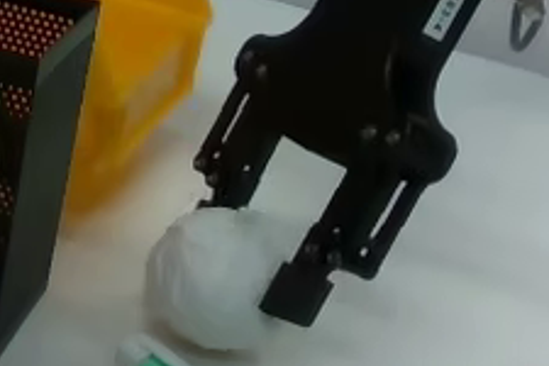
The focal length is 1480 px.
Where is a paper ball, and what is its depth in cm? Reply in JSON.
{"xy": [215, 269], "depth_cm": 49.3}
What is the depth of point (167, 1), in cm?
67.1
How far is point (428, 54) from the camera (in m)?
0.472
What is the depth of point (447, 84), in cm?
83.9
